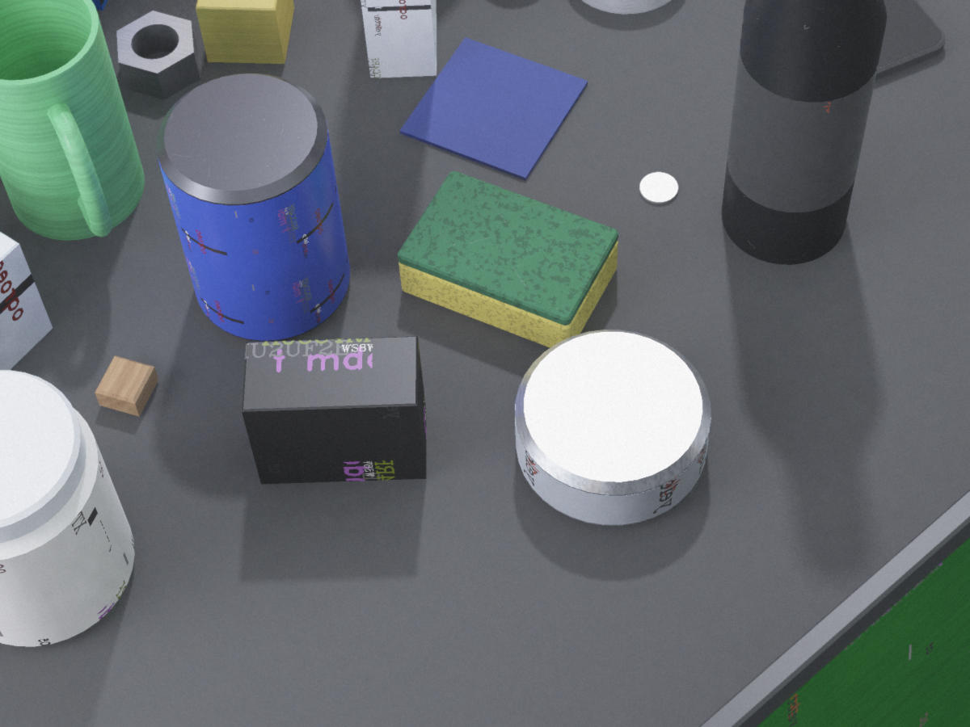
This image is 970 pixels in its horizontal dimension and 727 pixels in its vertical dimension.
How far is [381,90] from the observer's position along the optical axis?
3.151 feet

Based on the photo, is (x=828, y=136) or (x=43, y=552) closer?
(x=43, y=552)

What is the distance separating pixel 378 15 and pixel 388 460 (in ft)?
0.79

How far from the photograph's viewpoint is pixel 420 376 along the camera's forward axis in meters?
0.81

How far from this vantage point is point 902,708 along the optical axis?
0.60 m

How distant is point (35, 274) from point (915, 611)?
49.9 centimetres

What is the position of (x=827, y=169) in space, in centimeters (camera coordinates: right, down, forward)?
(15.3, -8.7, 83.3)

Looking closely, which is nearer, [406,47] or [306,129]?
[306,129]

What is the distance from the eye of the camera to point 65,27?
0.88m

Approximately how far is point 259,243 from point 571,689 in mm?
233

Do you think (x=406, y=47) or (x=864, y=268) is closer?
(x=864, y=268)

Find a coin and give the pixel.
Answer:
[659,188]

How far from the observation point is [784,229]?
2.844 ft

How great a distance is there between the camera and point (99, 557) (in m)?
0.76

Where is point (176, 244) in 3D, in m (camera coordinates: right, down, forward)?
(-0.150, -0.058, 0.909)

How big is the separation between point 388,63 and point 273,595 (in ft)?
0.98

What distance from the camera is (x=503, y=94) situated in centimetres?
95.3

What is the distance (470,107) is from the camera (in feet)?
3.11
